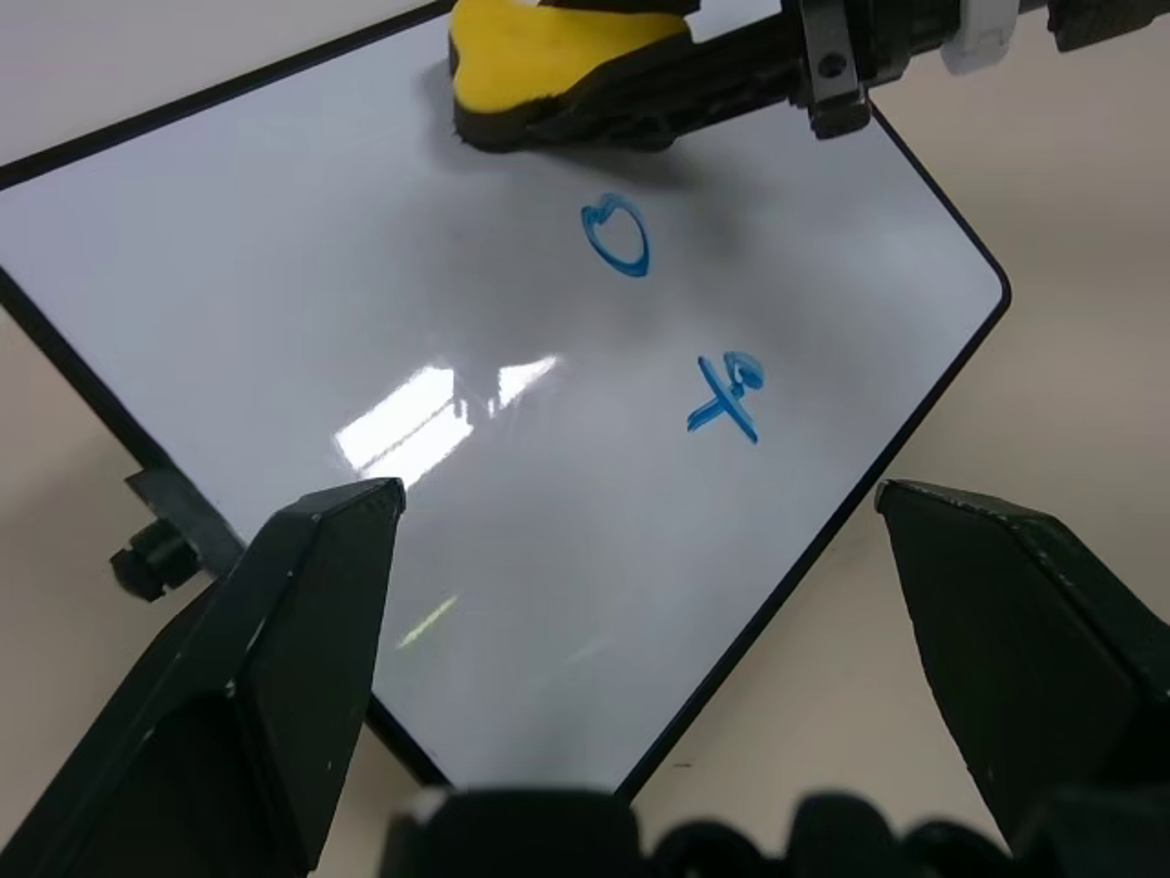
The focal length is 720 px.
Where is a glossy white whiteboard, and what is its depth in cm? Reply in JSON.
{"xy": [329, 291], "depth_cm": 16.1}
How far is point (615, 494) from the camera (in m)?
0.182
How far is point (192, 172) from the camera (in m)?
0.153
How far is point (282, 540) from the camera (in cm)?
7.5
